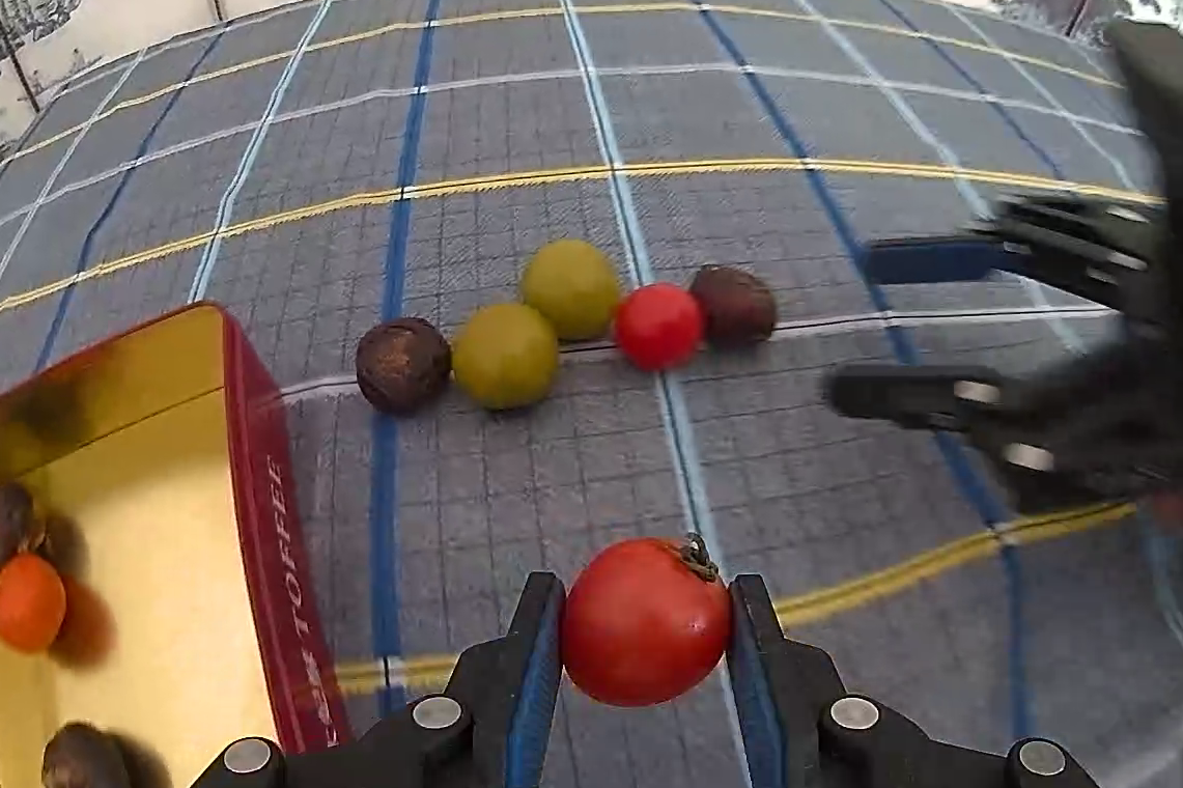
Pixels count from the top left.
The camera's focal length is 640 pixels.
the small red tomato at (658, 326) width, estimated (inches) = 1.3
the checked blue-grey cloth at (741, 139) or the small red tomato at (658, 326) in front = small red tomato
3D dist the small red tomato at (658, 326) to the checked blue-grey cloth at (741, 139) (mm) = 170
